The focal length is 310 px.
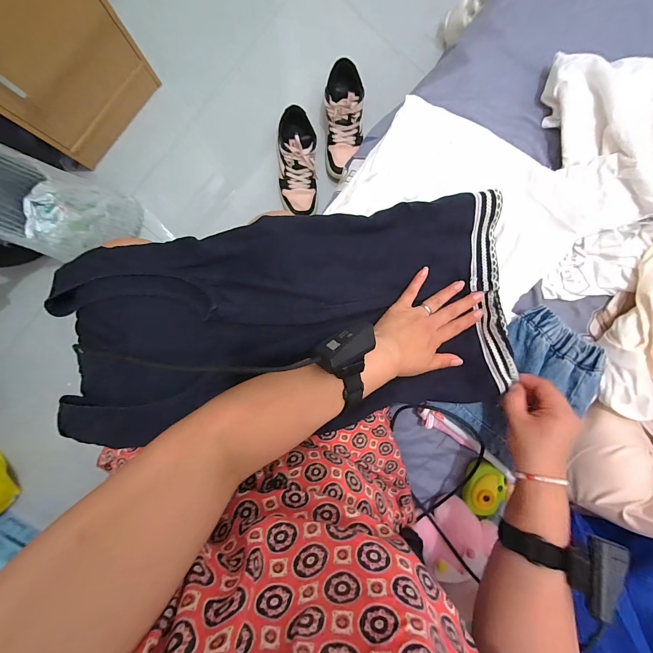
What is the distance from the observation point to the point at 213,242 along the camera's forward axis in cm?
35.0

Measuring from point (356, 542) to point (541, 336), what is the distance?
359mm

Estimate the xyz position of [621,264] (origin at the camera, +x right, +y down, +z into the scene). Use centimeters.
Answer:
(45.8, -9.7, 47.6)

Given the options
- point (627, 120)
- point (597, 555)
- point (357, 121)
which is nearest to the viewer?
point (597, 555)

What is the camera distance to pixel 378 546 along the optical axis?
261mm

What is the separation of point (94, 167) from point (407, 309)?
922 mm

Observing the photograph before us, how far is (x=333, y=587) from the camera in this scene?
0.784ft

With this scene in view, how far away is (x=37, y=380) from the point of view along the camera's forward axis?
0.897m

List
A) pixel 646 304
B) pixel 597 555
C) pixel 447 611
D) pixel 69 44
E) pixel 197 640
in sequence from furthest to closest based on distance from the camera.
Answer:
pixel 69 44
pixel 646 304
pixel 597 555
pixel 447 611
pixel 197 640

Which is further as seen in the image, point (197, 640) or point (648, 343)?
point (648, 343)

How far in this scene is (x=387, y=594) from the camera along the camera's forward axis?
0.229 metres

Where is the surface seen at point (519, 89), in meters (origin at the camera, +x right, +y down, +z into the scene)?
(0.283, -0.348, 0.451)

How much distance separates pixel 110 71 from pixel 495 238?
0.884m

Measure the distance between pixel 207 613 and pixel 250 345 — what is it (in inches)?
9.33

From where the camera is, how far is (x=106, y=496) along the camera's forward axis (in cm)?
19.6

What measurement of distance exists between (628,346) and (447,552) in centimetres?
41.4

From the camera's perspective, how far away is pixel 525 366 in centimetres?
43.8

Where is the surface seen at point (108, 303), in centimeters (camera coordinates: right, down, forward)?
(-25.5, -2.7, 36.0)

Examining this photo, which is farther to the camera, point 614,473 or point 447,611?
point 614,473

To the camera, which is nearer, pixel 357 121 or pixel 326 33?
pixel 357 121

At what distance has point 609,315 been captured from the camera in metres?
0.490

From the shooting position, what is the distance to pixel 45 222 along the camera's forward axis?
0.637 metres

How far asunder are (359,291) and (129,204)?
70.6cm
